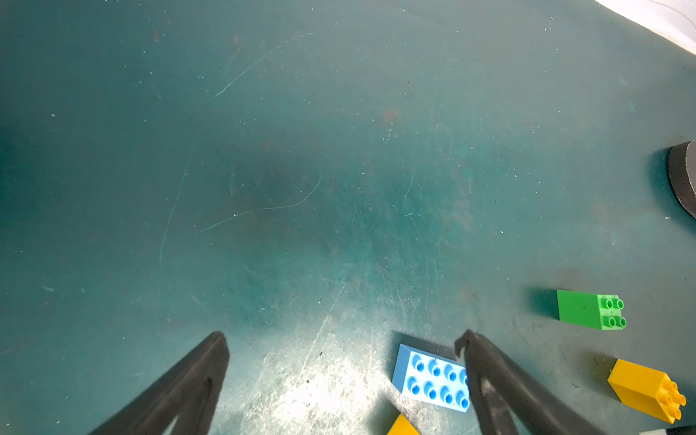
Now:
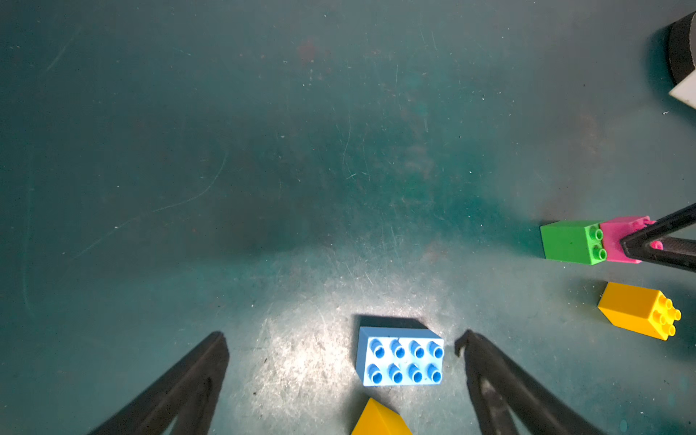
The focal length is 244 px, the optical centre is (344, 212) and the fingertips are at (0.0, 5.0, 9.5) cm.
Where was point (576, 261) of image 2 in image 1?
[588, 326]
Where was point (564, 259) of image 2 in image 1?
[576, 322]
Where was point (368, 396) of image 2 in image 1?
[399, 412]
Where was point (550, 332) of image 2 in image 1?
[563, 393]
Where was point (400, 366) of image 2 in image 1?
[435, 384]
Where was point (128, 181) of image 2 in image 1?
[250, 183]
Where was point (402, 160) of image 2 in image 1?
[449, 210]
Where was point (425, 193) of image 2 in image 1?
[464, 241]
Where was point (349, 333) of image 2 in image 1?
[390, 347]
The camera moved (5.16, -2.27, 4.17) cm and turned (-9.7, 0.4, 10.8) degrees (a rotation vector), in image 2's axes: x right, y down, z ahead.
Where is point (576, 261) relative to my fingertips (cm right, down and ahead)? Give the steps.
Same point in image 1: (588, 326)
Lens distortion: small, but non-square pixels can throw off triangulation
Depth ≈ 21.7 cm
Right of the camera ≈ 20.8 cm
Down from the camera ≈ 4.1 cm
Offset = (right, down, depth) - fingertips = (20.8, 4.1, 21.7) - (0.0, 5.0, 9.5) = (20.8, -0.9, 12.2) cm
Would closing now pinch that exact spot? no
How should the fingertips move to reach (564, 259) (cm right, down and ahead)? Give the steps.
Same point in image 1: (576, 322)
Lens distortion: small, but non-square pixels can throw off triangulation
Depth ≈ 22.6 cm
Right of the camera ≈ 20.4 cm
Down from the camera ≈ 4.1 cm
Offset = (right, down, depth) - fingertips = (20.4, 4.1, 22.6) - (0.0, 5.0, 9.5) = (20.4, -0.9, 13.1) cm
Would closing now pinch that exact spot? no
